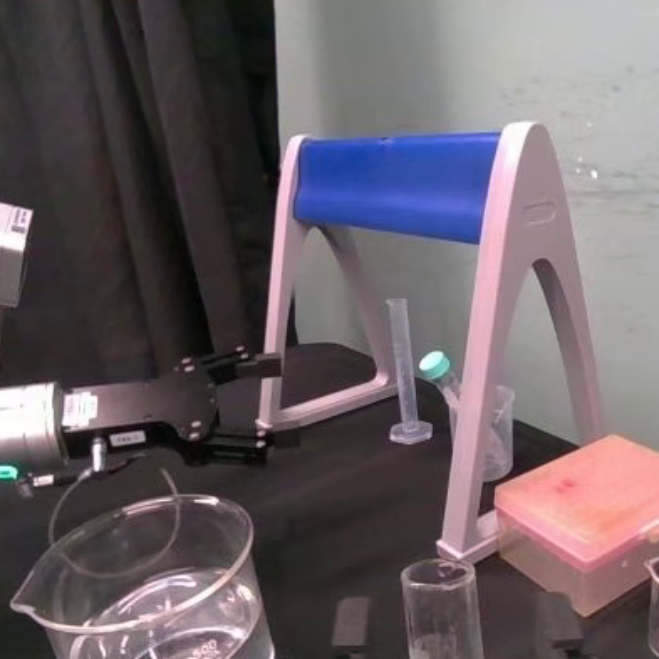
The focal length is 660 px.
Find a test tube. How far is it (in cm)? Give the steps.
Location: (411, 430)
Opposite edges: (407, 318), (411, 442)
Size in pixels = √((411 - 407)² + (442 - 318)²) = 124 px
Physical size ≈ 11.7 cm
Depth = focal length × physical size / size in pixels = 660 × 11.7 / 124 = 62.3 cm
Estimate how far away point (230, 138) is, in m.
0.935
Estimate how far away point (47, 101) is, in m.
1.041
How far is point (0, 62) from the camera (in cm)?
101.8
